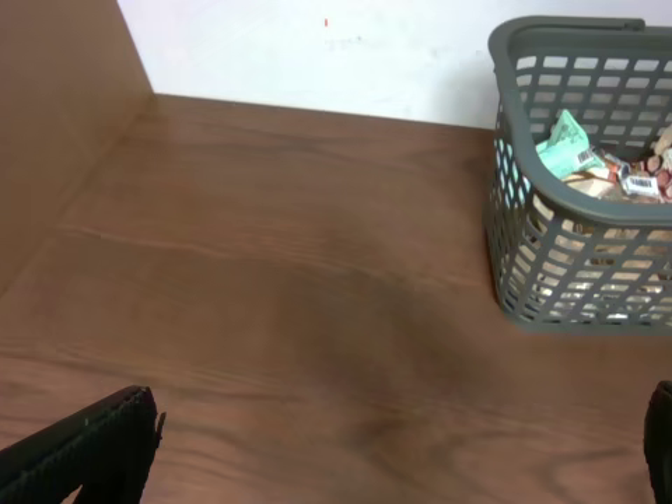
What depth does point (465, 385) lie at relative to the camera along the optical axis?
20.65 inches

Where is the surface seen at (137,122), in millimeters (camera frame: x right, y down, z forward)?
(-358, -236, 855)

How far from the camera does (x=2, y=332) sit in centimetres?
60.3

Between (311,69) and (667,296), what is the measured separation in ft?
2.088

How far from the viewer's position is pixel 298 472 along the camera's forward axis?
481mm

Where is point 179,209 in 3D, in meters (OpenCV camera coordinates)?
(-0.237, -0.066, 0.717)

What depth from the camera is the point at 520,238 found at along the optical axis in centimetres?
44.1

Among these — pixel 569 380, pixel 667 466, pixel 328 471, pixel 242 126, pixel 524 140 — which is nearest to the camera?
pixel 667 466

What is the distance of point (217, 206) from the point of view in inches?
28.28

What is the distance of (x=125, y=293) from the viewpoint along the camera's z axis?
0.629 meters

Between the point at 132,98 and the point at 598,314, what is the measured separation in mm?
835

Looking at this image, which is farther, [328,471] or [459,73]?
[459,73]

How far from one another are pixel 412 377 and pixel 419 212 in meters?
0.264

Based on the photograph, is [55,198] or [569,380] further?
[55,198]

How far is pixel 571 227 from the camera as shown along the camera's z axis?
43.2cm

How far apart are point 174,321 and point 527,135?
47.1 centimetres

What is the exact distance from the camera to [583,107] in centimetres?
54.8

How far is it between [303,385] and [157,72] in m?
0.663

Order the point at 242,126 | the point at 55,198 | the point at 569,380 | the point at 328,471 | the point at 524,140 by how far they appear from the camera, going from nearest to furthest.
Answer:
the point at 524,140, the point at 328,471, the point at 569,380, the point at 55,198, the point at 242,126

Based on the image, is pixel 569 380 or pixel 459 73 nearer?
pixel 569 380

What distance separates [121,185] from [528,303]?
0.638 m

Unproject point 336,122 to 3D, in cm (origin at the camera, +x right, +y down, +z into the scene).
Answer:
(0.3, -23.7, 83.4)

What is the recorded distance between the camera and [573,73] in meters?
0.515
